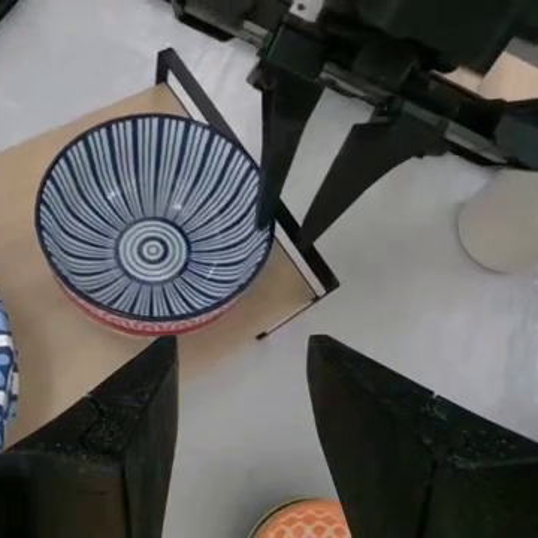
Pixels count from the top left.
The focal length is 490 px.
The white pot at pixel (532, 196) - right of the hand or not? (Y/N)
Y

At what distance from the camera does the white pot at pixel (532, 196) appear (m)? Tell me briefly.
0.438 m from the camera.

